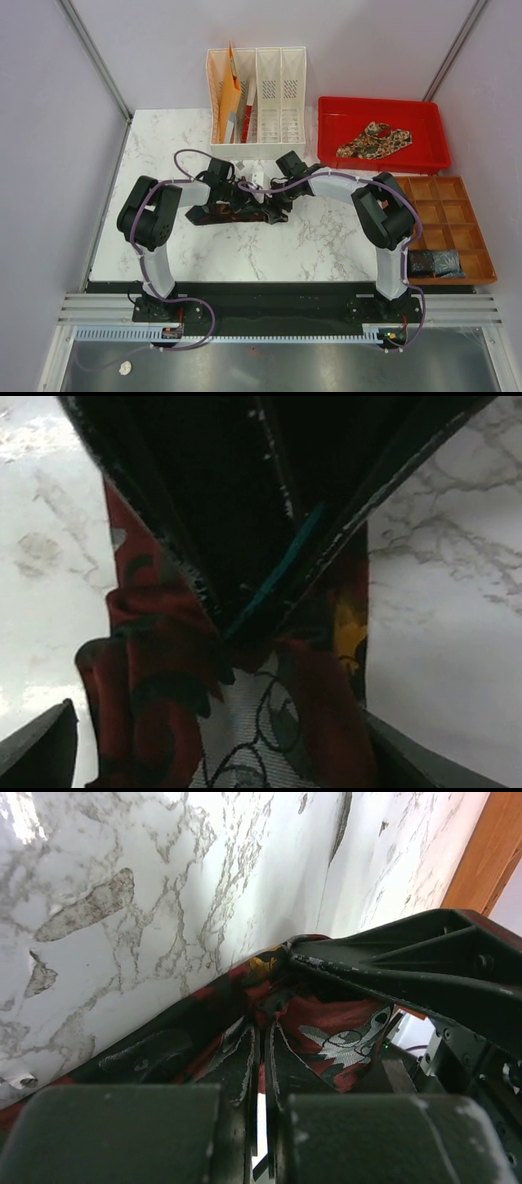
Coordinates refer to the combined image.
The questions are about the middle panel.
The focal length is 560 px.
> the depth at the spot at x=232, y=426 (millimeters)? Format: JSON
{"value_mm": 88}
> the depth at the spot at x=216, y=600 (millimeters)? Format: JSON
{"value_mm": 119}
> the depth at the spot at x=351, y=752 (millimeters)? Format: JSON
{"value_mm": 109}
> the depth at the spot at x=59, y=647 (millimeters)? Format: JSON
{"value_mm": 157}
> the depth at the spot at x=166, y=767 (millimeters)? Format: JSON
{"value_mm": 106}
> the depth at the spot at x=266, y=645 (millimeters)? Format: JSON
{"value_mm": 124}
